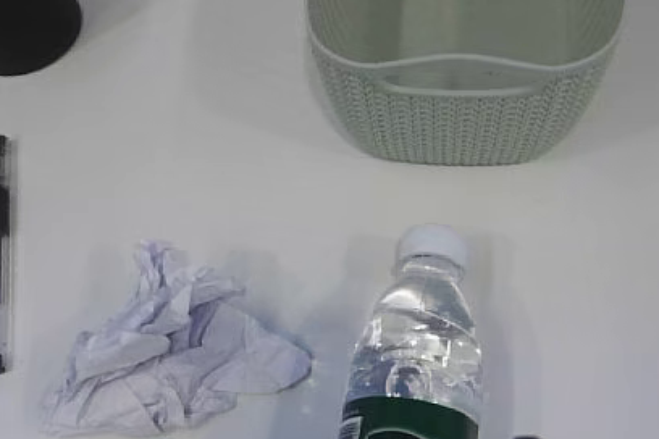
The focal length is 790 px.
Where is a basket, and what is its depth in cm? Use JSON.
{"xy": [462, 104], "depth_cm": 37.4}
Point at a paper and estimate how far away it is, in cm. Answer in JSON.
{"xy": [162, 370], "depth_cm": 37.2}
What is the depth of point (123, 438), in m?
0.390
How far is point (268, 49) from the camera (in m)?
0.493
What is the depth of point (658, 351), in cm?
38.5
